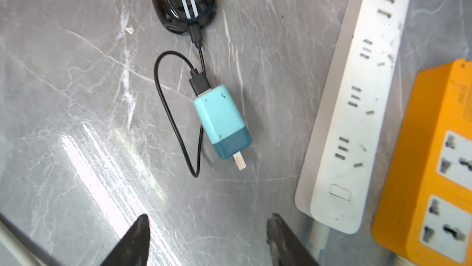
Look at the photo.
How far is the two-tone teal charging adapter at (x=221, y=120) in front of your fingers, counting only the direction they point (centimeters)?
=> 6.3 cm
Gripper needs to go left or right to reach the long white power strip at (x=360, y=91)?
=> right
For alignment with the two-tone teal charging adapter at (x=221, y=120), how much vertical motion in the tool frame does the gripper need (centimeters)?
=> up 1.5 cm
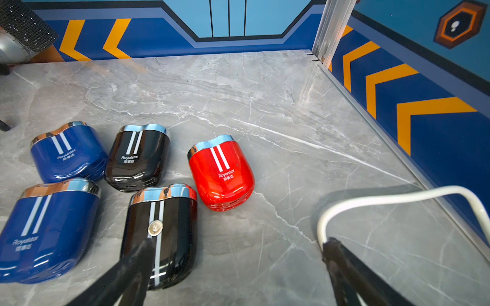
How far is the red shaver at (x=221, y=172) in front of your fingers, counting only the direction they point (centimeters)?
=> 7.0 cm
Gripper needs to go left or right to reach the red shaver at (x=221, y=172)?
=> left
